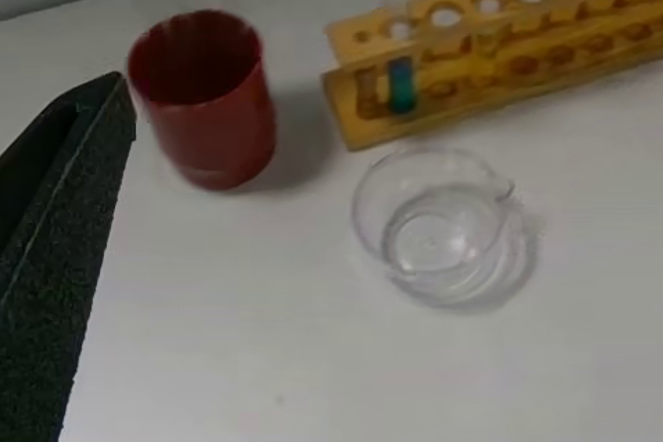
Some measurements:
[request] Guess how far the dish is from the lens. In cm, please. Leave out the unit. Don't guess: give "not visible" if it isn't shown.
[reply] 54.4
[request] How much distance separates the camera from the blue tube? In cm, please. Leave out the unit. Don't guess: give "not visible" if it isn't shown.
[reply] 57.5
